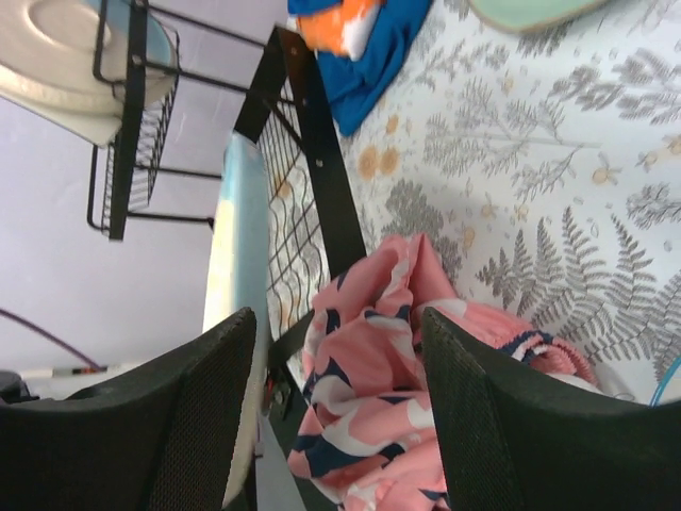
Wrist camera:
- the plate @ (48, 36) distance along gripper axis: 33.4 cm
